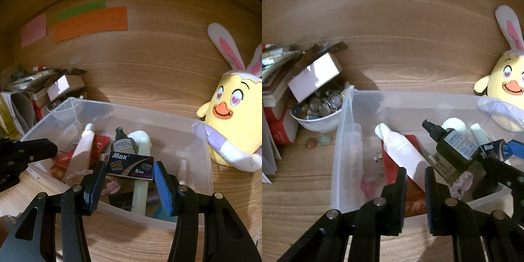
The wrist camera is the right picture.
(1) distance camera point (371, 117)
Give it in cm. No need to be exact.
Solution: I'd say 23 centimetres.
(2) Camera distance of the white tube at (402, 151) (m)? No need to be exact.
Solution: The depth is 0.19 metres.
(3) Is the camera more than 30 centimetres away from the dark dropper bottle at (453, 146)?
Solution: no
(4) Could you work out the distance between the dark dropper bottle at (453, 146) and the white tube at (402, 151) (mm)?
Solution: That's roughly 65 millimetres.
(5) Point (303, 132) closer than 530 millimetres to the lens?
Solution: yes
